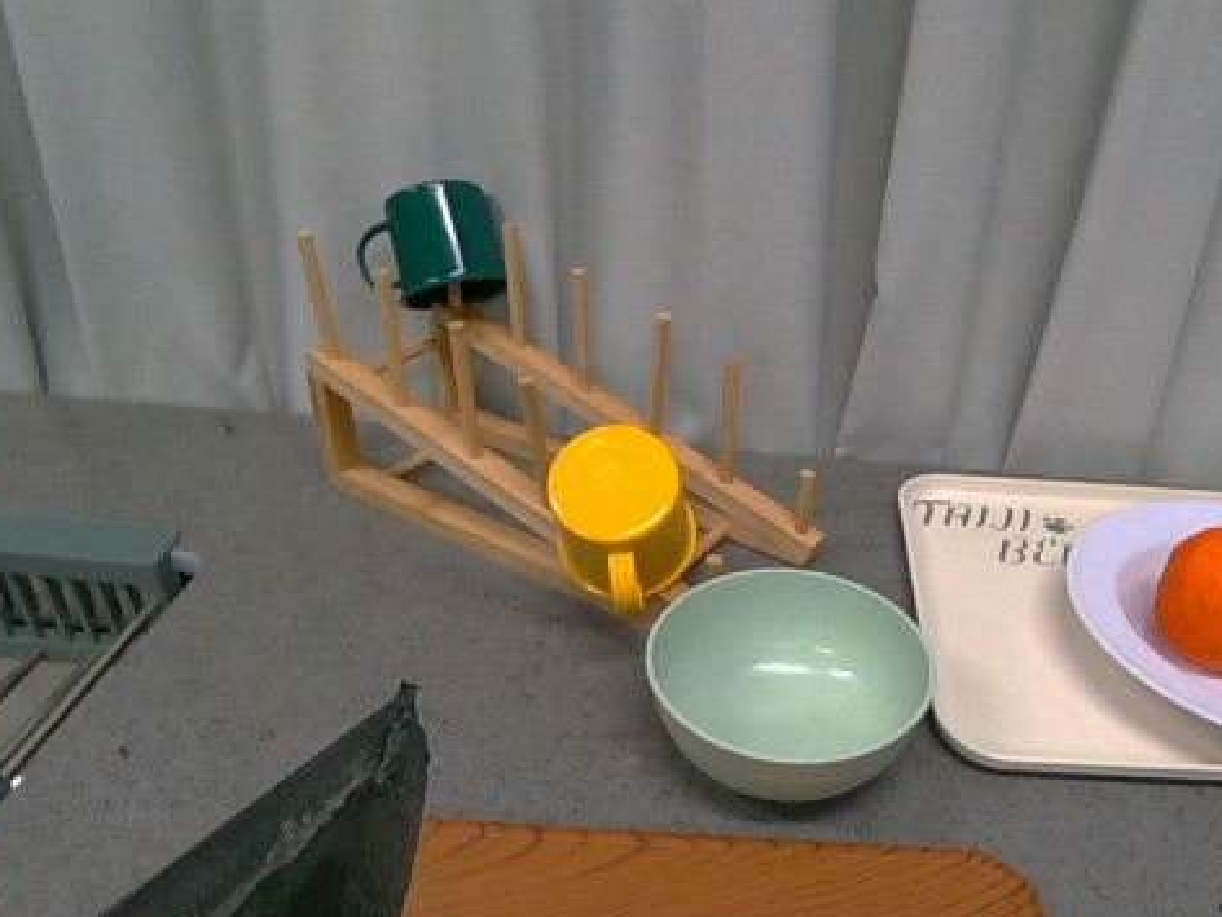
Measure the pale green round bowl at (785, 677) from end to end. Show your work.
True size ≈ 13.2 cm
Edges: (651, 686), (933, 686)
Size in pixels = 933 - 651 = 282 px
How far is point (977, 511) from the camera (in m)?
0.723
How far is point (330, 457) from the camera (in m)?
0.684
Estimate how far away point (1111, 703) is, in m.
0.557
